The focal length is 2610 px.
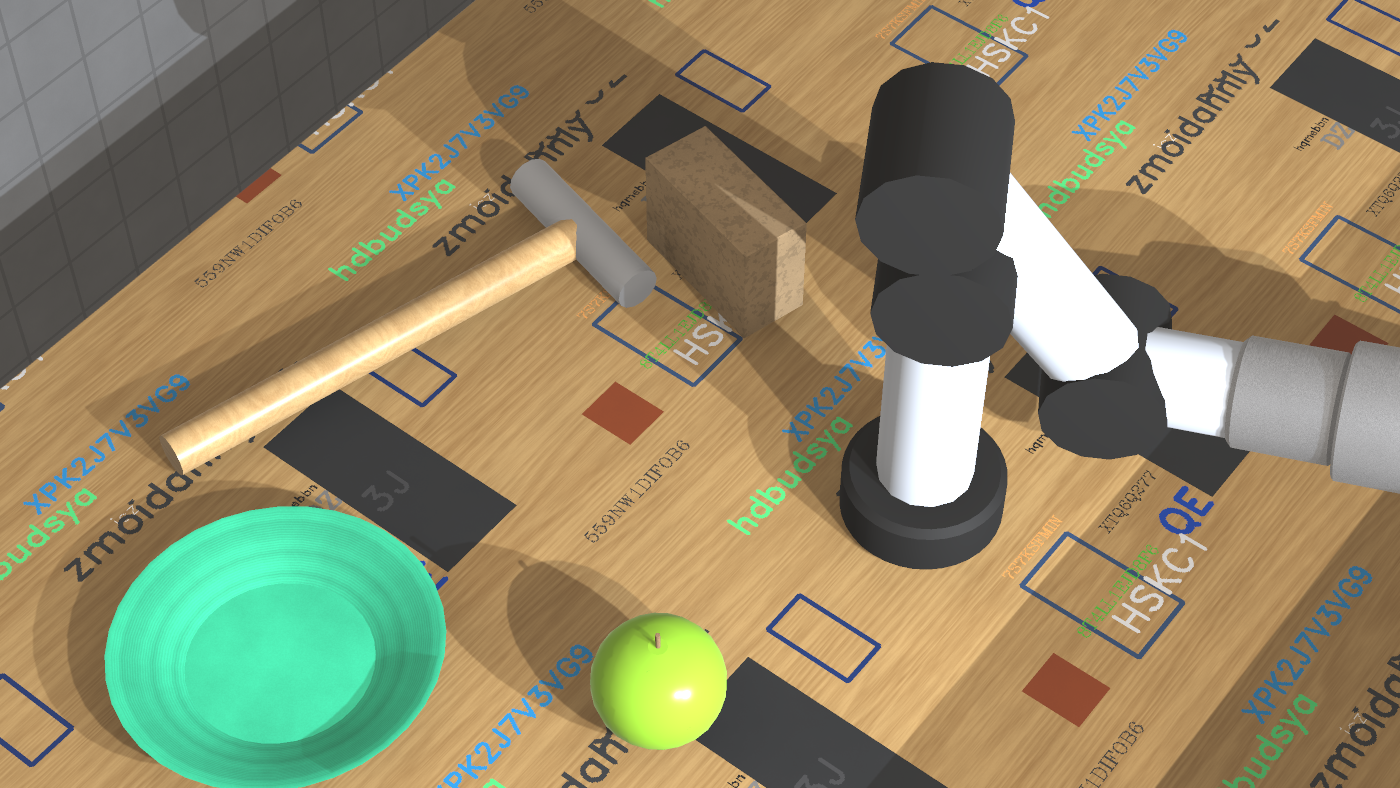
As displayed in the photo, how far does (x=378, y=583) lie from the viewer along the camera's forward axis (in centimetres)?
137.0

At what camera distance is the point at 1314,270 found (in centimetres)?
152.3

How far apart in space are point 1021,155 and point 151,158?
584 millimetres

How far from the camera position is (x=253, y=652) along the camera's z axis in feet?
4.435

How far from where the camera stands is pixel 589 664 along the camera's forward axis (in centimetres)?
135.2

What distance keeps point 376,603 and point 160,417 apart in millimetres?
185

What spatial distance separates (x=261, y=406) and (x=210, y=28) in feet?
1.296

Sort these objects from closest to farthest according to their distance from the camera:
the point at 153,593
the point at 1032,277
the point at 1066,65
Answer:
1. the point at 1032,277
2. the point at 153,593
3. the point at 1066,65

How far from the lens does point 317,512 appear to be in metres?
1.387

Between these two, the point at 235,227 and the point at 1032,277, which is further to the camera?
the point at 235,227

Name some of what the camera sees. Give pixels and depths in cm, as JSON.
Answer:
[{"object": "plate", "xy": [275, 648], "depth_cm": 135.3}, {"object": "hammer", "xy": [427, 316], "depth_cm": 147.0}]

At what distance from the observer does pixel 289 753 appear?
51.53 inches

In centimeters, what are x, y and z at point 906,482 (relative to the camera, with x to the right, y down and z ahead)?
(10.8, 4.6, 136.1)

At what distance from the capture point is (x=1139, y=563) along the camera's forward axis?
1.392m

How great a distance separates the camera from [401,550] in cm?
137.2

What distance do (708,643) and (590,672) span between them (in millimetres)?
82

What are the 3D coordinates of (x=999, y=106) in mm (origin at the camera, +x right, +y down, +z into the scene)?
(139, -133, 1209)

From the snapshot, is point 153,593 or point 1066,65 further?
point 1066,65
